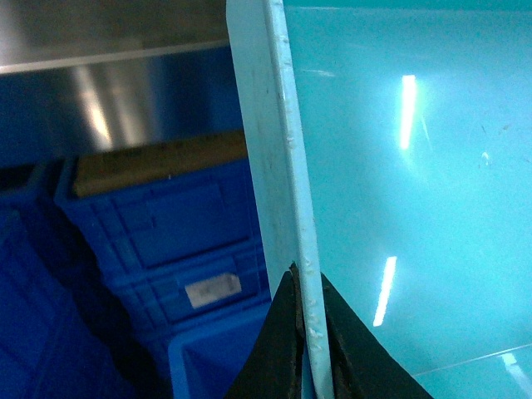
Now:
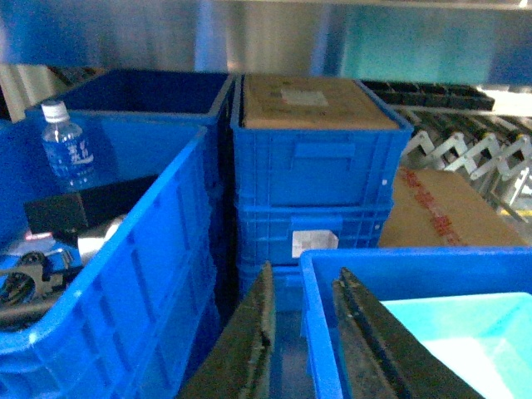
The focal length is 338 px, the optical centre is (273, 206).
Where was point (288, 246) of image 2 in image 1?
[184, 300]
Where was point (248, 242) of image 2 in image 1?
[134, 311]
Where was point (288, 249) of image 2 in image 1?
[186, 302]
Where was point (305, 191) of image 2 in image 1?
[181, 243]
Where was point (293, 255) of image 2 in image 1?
[195, 305]
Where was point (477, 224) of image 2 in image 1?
hidden
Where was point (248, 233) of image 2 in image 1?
[131, 303]
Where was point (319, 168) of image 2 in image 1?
[187, 216]
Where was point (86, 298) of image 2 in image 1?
out of view
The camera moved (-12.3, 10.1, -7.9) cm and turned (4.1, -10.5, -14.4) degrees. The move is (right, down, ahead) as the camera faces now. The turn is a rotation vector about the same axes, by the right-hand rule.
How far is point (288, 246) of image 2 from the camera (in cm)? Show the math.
In image 1: (184, 300)
Lens distortion: small
With the camera's turn undone = (184, 300) rotated by (-4.1, 10.5, 14.4) degrees = (223, 305)
Shift in x = 223 − 288 = -65 px
Pixels from centre = 223 − 273 = -50 px
Depth = (focal length × move right − pixels from centre × move ahead) / shift = (338 × (-12.3) − (-50) × (-7.9)) / (-65) = (-4157.4 − 395) / (-65) = -4552.4 / (-65) = 70.0 cm
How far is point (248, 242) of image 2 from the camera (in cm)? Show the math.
In image 1: (134, 311)
Lens distortion: small
With the camera's turn undone = (134, 311) rotated by (-4.1, 10.5, 14.4) degrees = (176, 301)
Shift in x = 176 − 248 = -72 px
Pixels from centre = 176 − 273 = -97 px
Depth = (focal length × move right − pixels from centre × move ahead) / shift = (338 × (-12.3) − (-97) × (-7.9)) / (-72) = (-4157.4 − 766.3) / (-72) = -4923.7 / (-72) = 68.4 cm
